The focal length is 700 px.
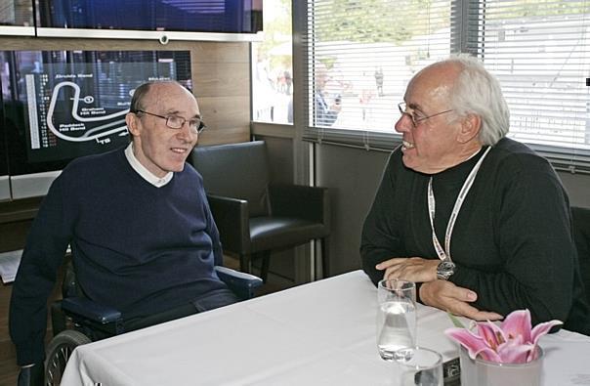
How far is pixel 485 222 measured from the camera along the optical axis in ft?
6.06

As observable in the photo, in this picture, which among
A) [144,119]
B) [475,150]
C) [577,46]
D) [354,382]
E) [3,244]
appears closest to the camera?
[354,382]

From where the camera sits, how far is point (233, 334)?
1615mm

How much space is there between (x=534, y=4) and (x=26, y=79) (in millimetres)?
2388

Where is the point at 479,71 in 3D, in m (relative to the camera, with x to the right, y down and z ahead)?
(0.51, -0.34, 1.94)

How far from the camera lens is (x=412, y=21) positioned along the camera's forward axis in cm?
357

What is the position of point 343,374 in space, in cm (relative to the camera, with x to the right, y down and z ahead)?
(10, 36, 140)

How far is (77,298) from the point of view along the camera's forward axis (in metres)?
2.22

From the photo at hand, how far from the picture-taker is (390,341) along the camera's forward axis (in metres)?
1.45

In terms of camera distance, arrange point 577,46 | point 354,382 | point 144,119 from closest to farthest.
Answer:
point 354,382 → point 144,119 → point 577,46

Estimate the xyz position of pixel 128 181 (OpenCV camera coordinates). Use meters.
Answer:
(-0.55, -0.04, 2.32)

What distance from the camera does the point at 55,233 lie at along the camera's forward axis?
221 centimetres

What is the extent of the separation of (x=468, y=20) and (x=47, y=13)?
2.04 meters

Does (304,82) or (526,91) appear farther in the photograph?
(304,82)

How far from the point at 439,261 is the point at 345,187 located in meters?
2.31

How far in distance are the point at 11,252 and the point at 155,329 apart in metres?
2.16

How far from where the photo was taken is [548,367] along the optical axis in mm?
1401

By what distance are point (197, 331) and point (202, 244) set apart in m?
0.84

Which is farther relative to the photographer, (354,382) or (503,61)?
(503,61)

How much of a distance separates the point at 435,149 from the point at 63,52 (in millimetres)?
2287

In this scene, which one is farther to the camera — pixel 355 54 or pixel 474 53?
pixel 355 54

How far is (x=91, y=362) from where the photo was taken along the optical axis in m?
1.50

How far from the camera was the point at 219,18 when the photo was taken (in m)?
4.13
